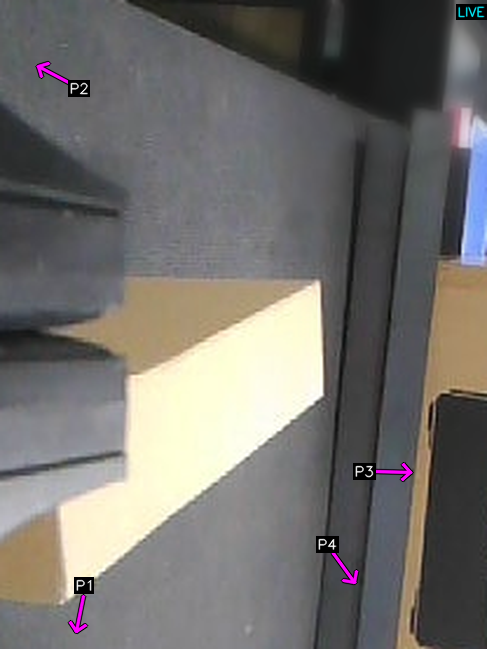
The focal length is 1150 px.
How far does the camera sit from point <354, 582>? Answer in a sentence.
The camera is separated from point <354, 582> by 104.8 cm.

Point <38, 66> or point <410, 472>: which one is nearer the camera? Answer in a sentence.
Weighing point <38, 66> against point <410, 472> for camera distance, the nearer is point <38, 66>.

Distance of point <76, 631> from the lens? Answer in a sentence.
Along the camera's viewing axis, point <76, 631> is 64.7 cm out.

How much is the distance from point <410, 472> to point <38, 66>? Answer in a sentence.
Taking depth into account, point <410, 472> and point <38, 66> are 57.8 cm apart.

